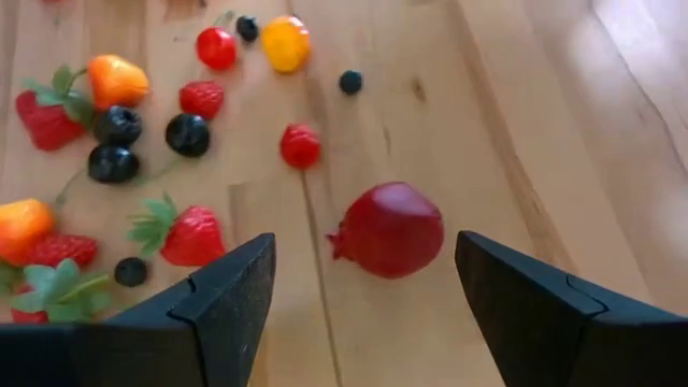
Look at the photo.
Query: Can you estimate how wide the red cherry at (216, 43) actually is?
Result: 2.5 cm
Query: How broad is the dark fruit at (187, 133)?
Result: 2.4 cm
